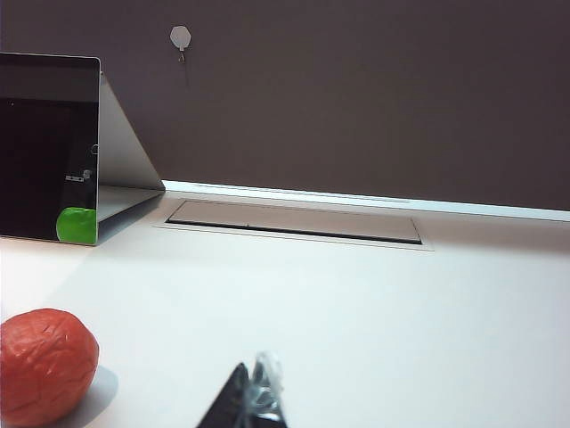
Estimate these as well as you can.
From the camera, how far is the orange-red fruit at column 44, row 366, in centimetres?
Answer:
25.7 centimetres.
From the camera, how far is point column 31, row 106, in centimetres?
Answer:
50.8 centimetres.
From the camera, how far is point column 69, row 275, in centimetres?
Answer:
45.5 centimetres.
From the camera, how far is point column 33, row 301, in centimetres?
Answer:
40.8 centimetres.
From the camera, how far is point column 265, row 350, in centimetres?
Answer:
35.8 centimetres.
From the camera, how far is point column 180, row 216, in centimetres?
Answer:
62.1 centimetres.
